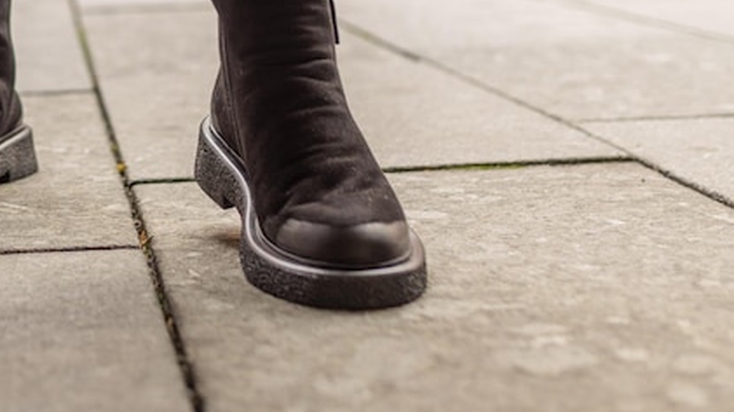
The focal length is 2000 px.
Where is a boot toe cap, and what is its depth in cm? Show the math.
Location: (346, 243)
Edges: (272, 240), (410, 247)
Size in the image = sqrt((410 - 272)^2 + (247 - 240)^2) = 138 px
Actual size: about 8.8 cm
Distance = focal length * actual size / size in the image = 2000 * 8.8 / 138 = 127.5 cm
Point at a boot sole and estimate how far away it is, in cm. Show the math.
Location: (292, 267)
Edges: (196, 177), (401, 304)
Size in the image = sqrt((401 - 196)^2 + (304 - 177)^2) = 241 px
Actual size: about 15.4 cm
Distance = focal length * actual size / size in the image = 2000 * 15.4 / 241 = 127.8 cm
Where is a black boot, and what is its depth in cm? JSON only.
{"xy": [293, 117], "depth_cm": 136.3}
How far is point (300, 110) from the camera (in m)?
1.364
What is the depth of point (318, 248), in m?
1.283
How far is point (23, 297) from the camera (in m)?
1.291
